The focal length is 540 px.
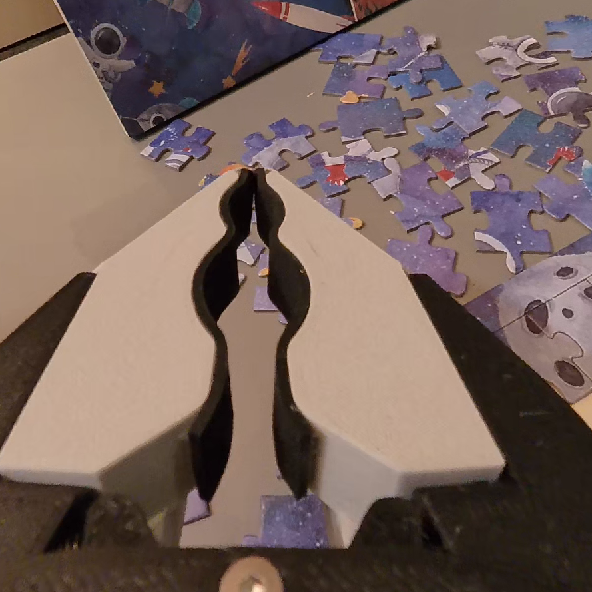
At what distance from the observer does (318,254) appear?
0.101 metres

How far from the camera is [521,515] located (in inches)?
2.60

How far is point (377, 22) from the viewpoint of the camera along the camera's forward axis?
0.305 m

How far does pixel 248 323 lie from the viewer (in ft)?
0.702

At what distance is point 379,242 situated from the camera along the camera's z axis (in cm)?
22.5

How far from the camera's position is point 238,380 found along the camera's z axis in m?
0.203

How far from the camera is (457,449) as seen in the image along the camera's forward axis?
72 mm
